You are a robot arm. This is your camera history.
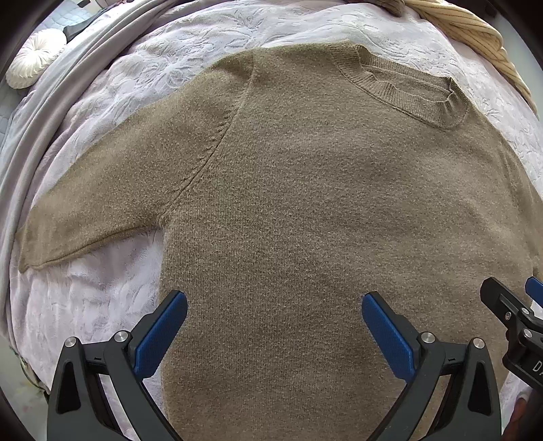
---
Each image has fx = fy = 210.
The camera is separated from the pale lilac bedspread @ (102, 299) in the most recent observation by 0.213 m.
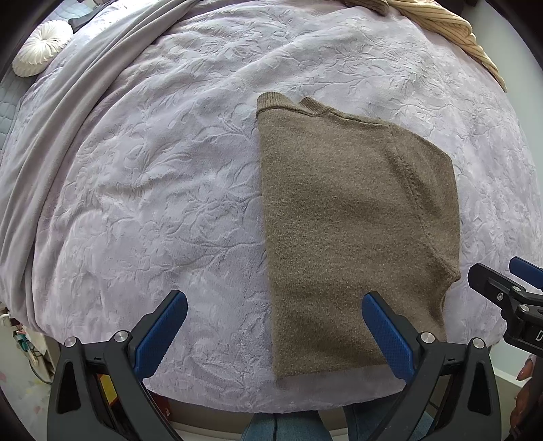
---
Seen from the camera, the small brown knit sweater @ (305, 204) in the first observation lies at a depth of 0.202 m.
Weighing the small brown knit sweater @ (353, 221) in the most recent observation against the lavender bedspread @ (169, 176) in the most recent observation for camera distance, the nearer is the small brown knit sweater.
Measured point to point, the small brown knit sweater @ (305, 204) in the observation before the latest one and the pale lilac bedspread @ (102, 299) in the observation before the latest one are 0.299 m apart.
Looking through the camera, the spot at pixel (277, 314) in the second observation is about 0.201 m away.
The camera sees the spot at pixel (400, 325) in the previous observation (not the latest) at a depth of 0.074 m.
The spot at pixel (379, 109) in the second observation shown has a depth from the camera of 0.261 m.
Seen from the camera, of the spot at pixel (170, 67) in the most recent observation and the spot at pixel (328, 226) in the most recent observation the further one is the spot at pixel (170, 67) in the most recent observation.
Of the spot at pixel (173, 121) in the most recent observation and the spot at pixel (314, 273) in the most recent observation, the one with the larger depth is the spot at pixel (173, 121) in the most recent observation.
